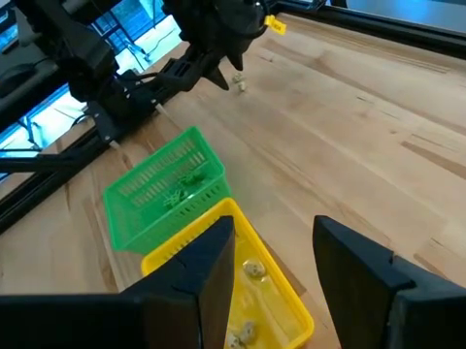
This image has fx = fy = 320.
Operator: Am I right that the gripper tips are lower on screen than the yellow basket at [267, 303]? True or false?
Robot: False.
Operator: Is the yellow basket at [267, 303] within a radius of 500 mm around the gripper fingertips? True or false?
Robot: true
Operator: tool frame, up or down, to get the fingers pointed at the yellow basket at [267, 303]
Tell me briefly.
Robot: Go down.
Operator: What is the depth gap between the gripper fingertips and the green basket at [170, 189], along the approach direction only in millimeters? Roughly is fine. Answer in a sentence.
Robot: In the pointing direction, the distance still to close between the jaws and the green basket at [170, 189] is 307 mm.
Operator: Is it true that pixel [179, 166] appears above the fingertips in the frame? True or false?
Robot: True.
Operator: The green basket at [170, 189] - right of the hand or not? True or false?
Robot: false
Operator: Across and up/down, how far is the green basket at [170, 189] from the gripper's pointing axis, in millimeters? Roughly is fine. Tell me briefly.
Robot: The gripper should go 121 mm left and 118 mm down.
